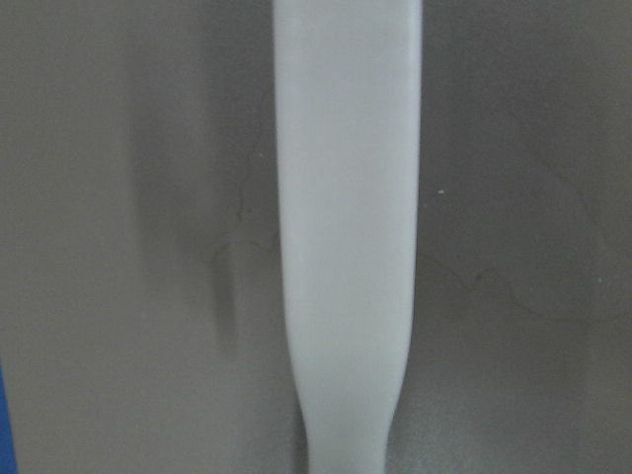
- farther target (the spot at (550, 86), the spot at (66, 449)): The spot at (66, 449).
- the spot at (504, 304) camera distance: 18.3 cm.
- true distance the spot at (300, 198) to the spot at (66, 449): 17.0 cm.
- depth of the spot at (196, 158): 18.3 cm.
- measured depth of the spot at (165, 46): 17.5 cm.
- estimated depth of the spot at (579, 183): 17.2 cm.
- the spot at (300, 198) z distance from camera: 15.7 cm.
